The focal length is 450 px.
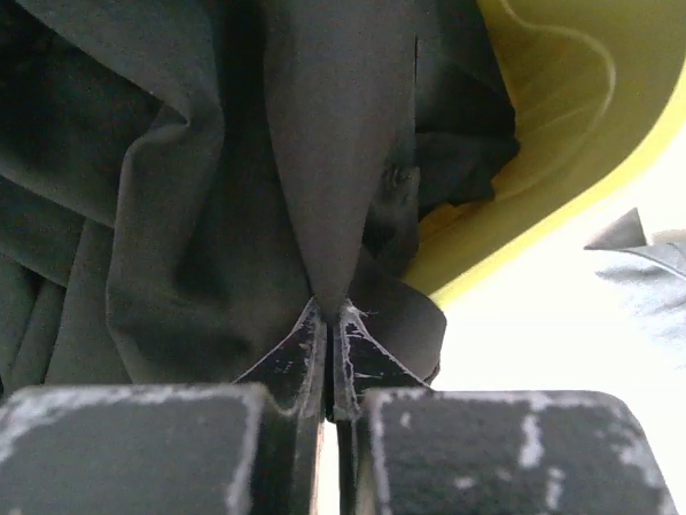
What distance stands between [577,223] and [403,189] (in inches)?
2.42

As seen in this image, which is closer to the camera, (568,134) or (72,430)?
(72,430)

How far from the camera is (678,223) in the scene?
0.938 feet

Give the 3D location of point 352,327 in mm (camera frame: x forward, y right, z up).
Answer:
(113, 2, -18)

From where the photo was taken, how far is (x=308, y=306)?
0.133 m

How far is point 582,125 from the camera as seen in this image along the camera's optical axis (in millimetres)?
193

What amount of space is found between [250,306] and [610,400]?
0.131 metres

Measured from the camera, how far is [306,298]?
0.497ft

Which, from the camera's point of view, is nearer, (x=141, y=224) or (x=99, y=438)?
(x=99, y=438)

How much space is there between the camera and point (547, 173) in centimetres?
18.9

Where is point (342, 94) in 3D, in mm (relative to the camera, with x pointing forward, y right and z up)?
(124, 0, 46)

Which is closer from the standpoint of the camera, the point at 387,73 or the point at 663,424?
the point at 387,73

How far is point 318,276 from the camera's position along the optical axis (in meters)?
0.132

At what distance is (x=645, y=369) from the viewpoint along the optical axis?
0.313 metres

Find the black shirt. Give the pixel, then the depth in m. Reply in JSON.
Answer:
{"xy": [185, 195], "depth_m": 0.136}

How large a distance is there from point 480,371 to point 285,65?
26.5 centimetres

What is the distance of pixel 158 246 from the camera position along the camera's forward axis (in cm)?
13.8

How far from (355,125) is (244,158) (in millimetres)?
43
